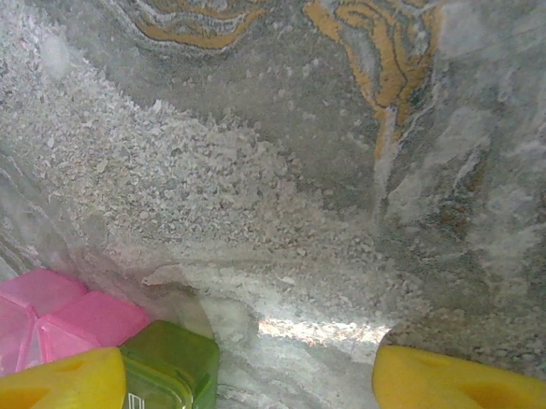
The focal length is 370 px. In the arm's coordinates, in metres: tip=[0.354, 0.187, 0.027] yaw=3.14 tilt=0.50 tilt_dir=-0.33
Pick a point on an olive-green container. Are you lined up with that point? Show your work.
Olive-green container: at (170, 363)
Spot straight below the gripper: (273, 335)
Gap right in the picture ≈ -0.023 m
Gap up in the picture ≈ -0.004 m
Picture right, in the arm's axes = (cos(yaw), sin(yaw)) = (cos(3.14), sin(3.14)) = (-1.000, 0.002)
Picture up, in the arm's axes = (-sin(yaw), cos(yaw)) = (-0.002, -1.000)
Move = gap right * picture right + gap up * picture up = -0.023 * (-1.000, 0.002) + (-0.004) * (-0.002, -1.000) = (0.023, 0.004) m
Goal = tip + move = (0.354, 0.187) + (0.023, 0.004) = (0.377, 0.191) m
Length of the move = sqrt(0.023^2 + 0.004^2) = 0.023 m
Lined up (within 0.02 m)? 0.023 >= 0.02, so no
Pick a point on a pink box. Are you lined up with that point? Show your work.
Pink box: at (37, 317)
Spot straight below the gripper: (273, 335)
Gap right in the picture ≈ -0.070 m
Gap up in the picture ≈ 0.001 m
Picture right, in the arm's axes = (cos(yaw), sin(yaw)) = (cos(3.14), sin(3.14)) = (-1.000, 0.002)
Picture up, in the arm's axes = (-sin(yaw), cos(yaw)) = (-0.002, -1.000)
Move = gap right * picture right + gap up * picture up = -0.070 * (-1.000, 0.002) + 0.001 * (-0.002, -1.000) = (0.070, -0.001) m
Goal = tip + move = (0.354, 0.187) + (0.070, -0.001) = (0.424, 0.186) m
Length of the move = sqrt(0.070^2 + (-0.001)^2) = 0.070 m
Lined up (within 0.02 m)? 0.070 >= 0.02, so no
